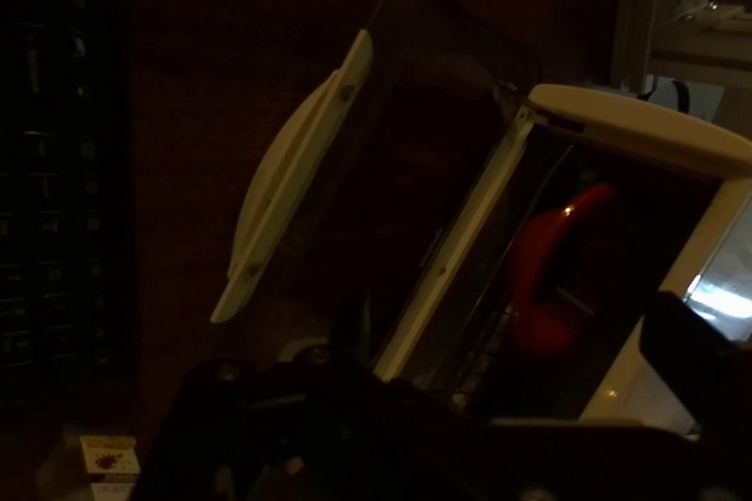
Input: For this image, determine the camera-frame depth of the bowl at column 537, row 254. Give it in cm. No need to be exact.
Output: 36
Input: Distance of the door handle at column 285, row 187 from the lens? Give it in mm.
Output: 301
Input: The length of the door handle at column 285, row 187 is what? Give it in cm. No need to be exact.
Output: 20
